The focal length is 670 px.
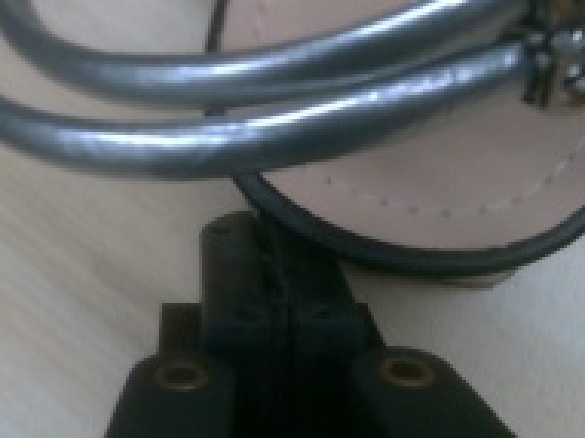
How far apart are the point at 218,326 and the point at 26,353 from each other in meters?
0.070

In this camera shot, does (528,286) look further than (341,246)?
Yes

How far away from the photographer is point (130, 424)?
6.2cm

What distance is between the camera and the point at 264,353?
78mm

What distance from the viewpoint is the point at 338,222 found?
0.092 m

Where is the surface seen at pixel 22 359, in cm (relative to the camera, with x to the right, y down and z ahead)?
(-5.4, 2.9, 12.8)

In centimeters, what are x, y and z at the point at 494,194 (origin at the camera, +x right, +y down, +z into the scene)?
(2.6, -0.3, 9.4)

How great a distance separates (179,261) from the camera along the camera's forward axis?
129mm

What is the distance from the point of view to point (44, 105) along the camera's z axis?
0.452 ft

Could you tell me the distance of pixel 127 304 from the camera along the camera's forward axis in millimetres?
128

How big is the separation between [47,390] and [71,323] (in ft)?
0.046

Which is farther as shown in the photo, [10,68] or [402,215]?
[10,68]

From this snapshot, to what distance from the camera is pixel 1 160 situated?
13.6 centimetres

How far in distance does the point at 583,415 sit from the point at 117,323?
8.4 centimetres

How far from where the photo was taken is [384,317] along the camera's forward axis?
0.124 meters

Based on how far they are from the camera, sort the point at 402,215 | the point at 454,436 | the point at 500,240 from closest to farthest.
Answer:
the point at 454,436
the point at 402,215
the point at 500,240

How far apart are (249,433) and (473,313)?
5.9 cm
